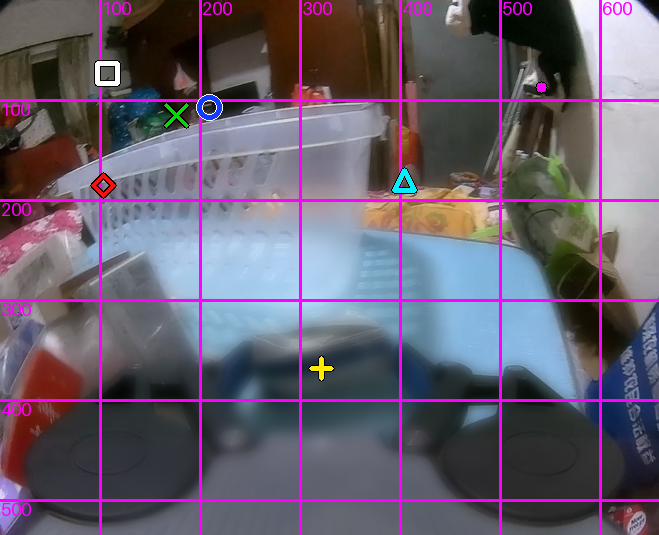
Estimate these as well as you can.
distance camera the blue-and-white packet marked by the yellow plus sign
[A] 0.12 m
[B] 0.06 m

A

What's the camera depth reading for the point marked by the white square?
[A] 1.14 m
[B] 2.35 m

B

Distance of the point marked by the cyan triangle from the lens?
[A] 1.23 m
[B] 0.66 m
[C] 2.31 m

C

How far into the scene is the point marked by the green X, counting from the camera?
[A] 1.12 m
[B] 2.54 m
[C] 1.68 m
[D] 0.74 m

B

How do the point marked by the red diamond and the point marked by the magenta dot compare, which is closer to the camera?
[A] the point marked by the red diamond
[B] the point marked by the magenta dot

A

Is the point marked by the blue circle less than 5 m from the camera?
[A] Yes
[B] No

A

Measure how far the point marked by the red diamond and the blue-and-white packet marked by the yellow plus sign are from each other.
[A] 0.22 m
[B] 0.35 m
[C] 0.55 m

A

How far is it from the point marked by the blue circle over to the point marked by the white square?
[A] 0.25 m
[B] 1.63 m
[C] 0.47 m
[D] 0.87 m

B

